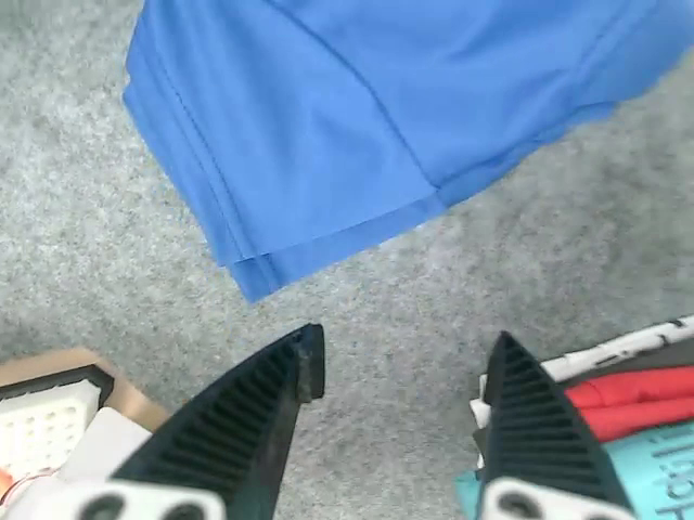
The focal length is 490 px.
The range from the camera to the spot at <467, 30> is 0.20 m.
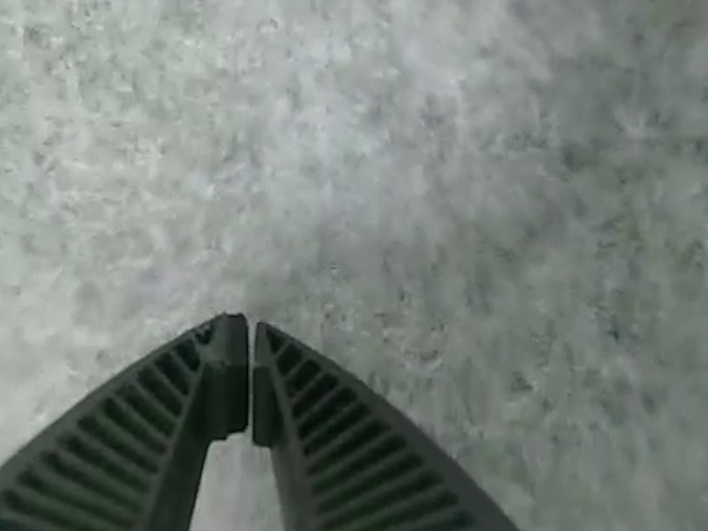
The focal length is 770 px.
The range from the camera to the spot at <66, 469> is 0.09 m.
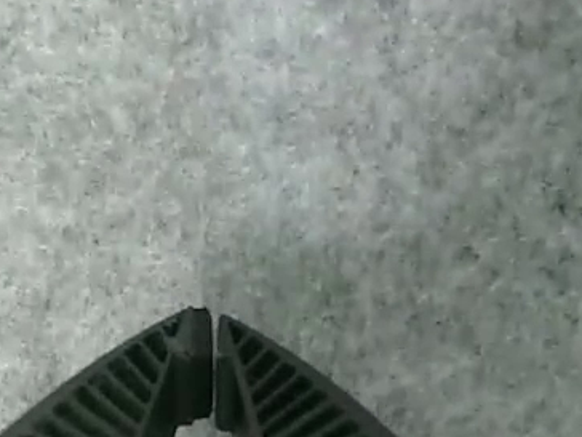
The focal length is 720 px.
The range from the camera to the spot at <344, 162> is 0.14 m.
